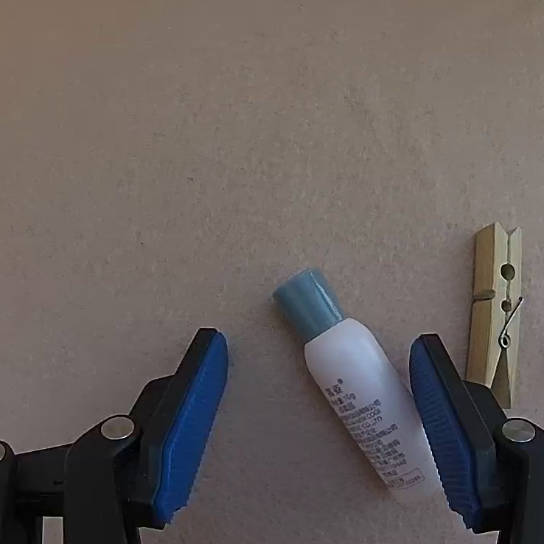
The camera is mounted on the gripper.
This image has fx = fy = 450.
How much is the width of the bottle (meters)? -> 0.020 m
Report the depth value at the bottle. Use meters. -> 0.110 m
